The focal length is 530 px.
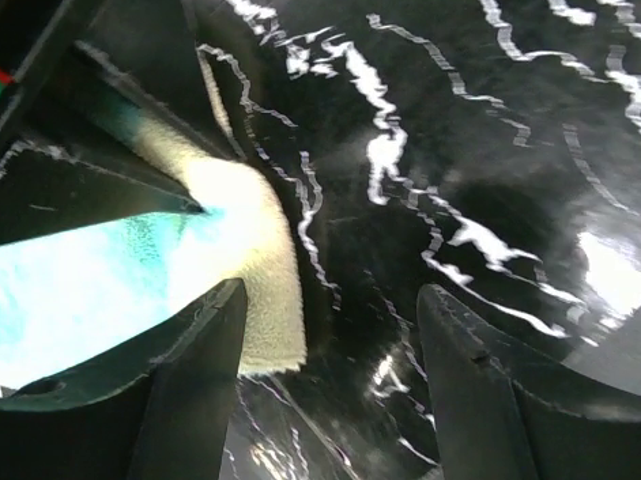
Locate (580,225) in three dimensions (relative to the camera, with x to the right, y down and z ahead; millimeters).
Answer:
(70, -4, 141)

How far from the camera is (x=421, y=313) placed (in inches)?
5.97

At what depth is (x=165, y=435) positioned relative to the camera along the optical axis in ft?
0.279

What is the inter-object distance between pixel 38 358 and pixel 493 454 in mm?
157

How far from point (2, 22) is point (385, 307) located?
0.117 m

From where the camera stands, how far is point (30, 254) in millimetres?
183

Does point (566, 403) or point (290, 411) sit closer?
point (566, 403)

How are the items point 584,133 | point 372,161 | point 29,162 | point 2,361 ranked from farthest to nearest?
point 2,361, point 372,161, point 584,133, point 29,162

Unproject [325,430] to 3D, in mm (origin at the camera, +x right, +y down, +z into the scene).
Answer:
(2, 60, 167)

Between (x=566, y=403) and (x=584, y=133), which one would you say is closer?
(x=566, y=403)

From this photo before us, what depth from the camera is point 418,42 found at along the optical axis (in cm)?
15.4

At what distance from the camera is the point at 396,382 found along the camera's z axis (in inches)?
6.27

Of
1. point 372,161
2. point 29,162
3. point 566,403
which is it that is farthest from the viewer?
point 372,161

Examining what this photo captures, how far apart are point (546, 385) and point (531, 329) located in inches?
2.79

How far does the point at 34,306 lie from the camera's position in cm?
18.2

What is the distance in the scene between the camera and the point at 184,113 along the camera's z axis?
120 mm

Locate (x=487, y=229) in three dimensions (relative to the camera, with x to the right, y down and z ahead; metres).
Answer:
(0.048, -0.003, 0.149)

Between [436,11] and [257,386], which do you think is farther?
[257,386]

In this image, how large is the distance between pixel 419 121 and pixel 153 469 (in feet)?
0.378

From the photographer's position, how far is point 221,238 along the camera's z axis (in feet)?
0.506

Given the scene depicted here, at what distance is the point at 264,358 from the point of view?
0.162m

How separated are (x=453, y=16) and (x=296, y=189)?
6.9 centimetres

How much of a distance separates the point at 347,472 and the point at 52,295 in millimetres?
113
